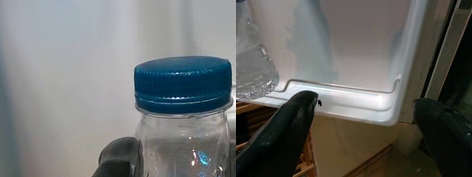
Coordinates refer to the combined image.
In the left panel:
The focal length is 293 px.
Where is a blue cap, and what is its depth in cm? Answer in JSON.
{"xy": [182, 83], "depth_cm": 7.4}
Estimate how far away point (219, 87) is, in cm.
7.6
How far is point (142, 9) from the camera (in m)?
0.17
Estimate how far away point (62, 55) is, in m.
0.17
